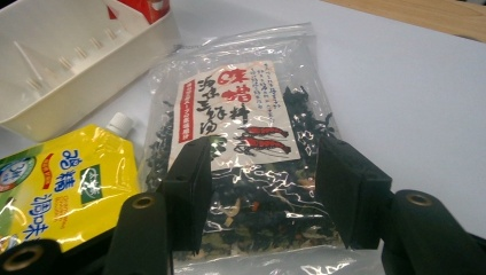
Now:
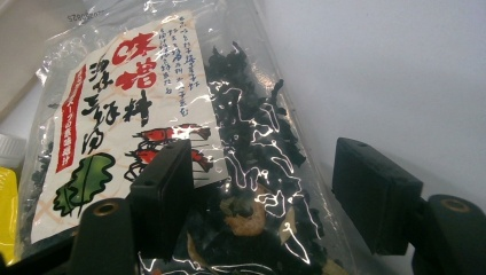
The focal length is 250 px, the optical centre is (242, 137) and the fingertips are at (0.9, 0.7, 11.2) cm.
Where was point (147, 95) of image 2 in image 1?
[246, 106]
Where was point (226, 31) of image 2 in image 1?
[295, 77]
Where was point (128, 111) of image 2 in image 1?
[233, 114]
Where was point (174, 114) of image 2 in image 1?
[265, 120]
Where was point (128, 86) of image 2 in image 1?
[232, 99]
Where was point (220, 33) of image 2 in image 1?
[290, 78]
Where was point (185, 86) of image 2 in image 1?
[270, 105]
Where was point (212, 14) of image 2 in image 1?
[285, 66]
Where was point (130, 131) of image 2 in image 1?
[235, 125]
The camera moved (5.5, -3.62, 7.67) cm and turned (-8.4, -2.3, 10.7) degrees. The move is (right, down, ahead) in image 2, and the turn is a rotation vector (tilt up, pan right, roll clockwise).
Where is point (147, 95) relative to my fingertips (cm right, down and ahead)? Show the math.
In image 1: (246, 106)
Lens distortion: small
With the camera's turn undone = (246, 106) rotated by (8.4, 2.3, -10.7) degrees = (247, 67)
Parallax in x = 247 - 147 = 100 px
Pixels from centre = 247 - 242 = 5 px
Depth = (focal length × move right - pixels from centre × move ahead) / parallax = (250 × 5.5 - 5 × 7.67) / 100 = (1375 - 38.35) / 100 = 1336.65 / 100 = 13.4 cm
Right of the camera = (x - centre x) × depth / focal length = (147 - 242) × 13.4 / 250 = -5.1 cm
Down from the camera = (y - centre y) × depth / focal length = (95 - 137) × 13.4 / 250 = -2.3 cm
Offset = (right, down, depth) - fingertips = (-5.1, -2.3, 13.4) - (0.9, 0.7, 11.2) = (-6.0, -3.0, 2.2) cm
Is that point where the fingertips would close? no
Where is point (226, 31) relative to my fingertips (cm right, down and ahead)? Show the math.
In image 1: (295, 77)
Lens distortion: small
With the camera's turn undone = (295, 77) rotated by (8.4, 2.3, -10.7) degrees = (292, 25)
Parallax in x = 292 - 226 = 66 px
Pixels from centre = 292 - 242 = 50 px
Depth = (focal length × move right - pixels from centre × move ahead) / parallax = (250 × 5.5 - 50 × 7.67) / 66 = (1375 - 383.5) / 66 = 991.5 / 66 = 15.0 cm
Right of the camera = (x - centre x) × depth / focal length = (226 - 242) × 15.0 / 250 = -1.0 cm
Down from the camera = (y - centre y) × depth / focal length = (31 - 137) × 15.0 / 250 = -6.4 cm
Offset = (right, down, depth) - fingertips = (-1.0, -6.4, 15.0) - (0.9, 0.7, 11.2) = (-1.9, -7.1, 3.8) cm
Is that point where the fingertips would close? no
